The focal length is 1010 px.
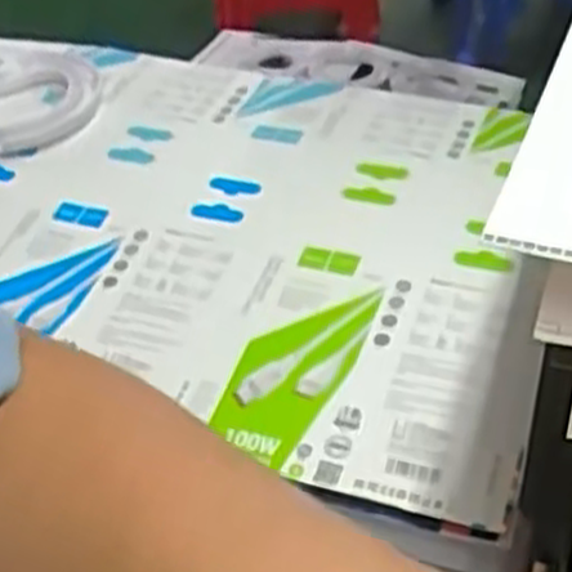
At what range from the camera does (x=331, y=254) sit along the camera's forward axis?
2.086ft

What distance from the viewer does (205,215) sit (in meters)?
0.67

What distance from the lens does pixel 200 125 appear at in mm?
755

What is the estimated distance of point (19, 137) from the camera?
29.85 inches

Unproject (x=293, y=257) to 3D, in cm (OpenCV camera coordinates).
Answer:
(0.4, -1.8, 63.7)

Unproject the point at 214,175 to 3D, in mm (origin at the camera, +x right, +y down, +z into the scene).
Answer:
(-49, -76, 700)

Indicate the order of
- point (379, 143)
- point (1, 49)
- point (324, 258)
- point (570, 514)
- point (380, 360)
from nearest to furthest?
1. point (570, 514)
2. point (380, 360)
3. point (324, 258)
4. point (379, 143)
5. point (1, 49)

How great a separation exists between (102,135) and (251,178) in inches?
5.22

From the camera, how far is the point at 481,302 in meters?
0.59

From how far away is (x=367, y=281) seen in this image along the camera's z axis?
0.62 meters

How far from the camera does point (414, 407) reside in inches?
21.84

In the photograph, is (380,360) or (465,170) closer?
(380,360)

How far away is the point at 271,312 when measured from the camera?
2.005ft

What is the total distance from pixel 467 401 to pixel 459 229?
139mm

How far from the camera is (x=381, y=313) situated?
1.958ft

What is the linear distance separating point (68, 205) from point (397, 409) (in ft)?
0.91

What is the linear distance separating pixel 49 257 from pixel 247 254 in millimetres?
129

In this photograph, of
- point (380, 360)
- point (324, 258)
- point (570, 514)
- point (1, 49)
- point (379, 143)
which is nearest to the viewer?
point (570, 514)

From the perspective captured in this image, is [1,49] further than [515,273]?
Yes

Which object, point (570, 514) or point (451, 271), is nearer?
point (570, 514)

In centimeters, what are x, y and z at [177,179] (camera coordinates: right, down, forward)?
(-7.6, -7.4, 70.4)

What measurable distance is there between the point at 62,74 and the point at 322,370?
1.193 ft

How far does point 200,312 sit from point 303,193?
0.395 feet
